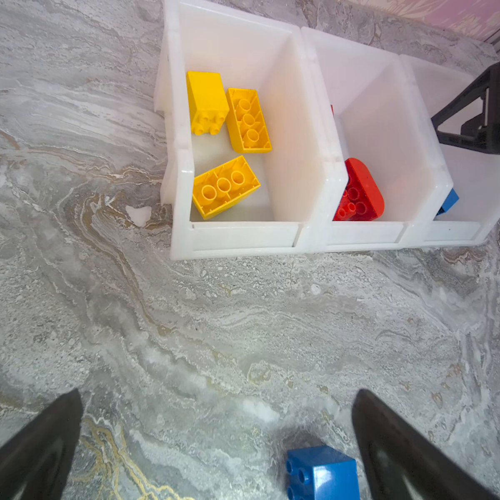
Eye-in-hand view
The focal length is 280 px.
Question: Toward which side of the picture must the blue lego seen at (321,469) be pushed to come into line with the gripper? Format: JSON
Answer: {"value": "left"}

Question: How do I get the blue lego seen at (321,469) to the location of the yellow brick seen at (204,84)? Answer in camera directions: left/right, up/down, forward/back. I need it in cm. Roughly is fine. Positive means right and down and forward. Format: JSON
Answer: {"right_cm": -8, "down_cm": -28, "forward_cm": 6}

